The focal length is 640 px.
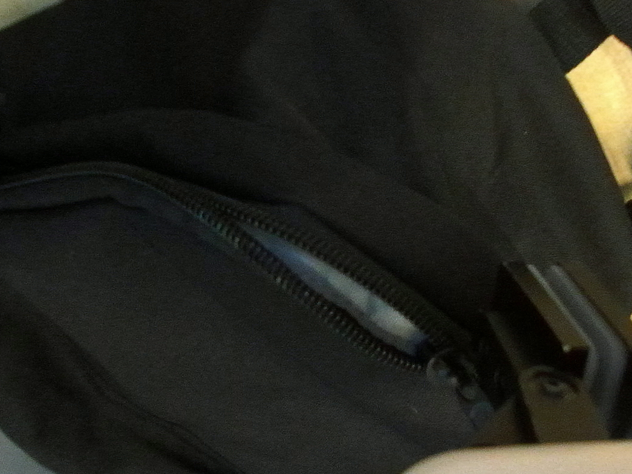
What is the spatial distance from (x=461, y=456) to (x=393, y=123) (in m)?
0.136

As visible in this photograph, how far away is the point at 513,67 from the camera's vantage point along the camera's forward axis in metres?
0.219

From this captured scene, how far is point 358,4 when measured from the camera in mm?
214

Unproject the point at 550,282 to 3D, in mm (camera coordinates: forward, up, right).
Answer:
(146, -10, 53)

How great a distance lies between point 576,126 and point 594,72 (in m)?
0.029

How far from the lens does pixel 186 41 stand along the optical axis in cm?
22.9

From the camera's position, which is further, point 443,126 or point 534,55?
point 534,55

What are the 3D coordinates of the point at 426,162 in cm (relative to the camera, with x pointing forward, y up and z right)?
(19.9, 2.3, 3.4)

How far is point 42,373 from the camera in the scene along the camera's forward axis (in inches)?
11.18

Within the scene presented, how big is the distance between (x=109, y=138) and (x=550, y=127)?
14.8 centimetres

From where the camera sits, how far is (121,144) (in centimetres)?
20.1

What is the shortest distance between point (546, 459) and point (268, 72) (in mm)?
160

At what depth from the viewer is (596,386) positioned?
0.404 ft

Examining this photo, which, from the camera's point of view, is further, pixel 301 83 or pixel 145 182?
pixel 301 83

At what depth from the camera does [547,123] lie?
22.4 centimetres

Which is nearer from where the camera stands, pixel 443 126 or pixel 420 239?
pixel 420 239

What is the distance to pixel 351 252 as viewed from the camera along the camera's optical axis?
0.169 m

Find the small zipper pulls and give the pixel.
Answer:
(459, 386)
